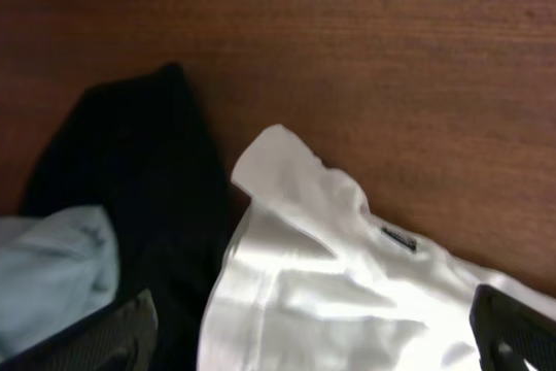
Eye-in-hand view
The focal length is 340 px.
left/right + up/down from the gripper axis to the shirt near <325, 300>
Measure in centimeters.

0.5cm to the right; 4.2cm down

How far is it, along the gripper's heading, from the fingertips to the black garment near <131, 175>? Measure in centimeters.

7.5cm

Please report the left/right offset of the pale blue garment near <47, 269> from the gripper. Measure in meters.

0.109m to the left

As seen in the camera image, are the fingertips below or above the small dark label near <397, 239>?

below

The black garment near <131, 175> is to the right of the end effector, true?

no

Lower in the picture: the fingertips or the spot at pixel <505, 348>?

the spot at pixel <505, 348>

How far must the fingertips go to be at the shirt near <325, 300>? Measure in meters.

0.061m

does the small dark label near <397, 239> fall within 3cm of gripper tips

no

